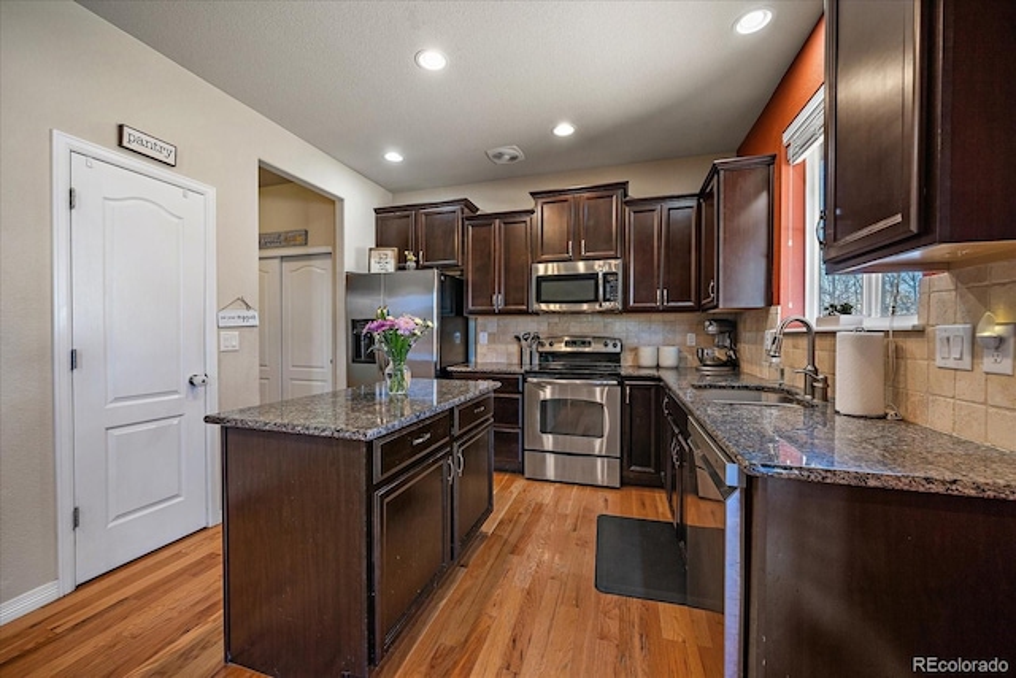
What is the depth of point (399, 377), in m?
1.991
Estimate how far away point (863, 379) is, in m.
1.415
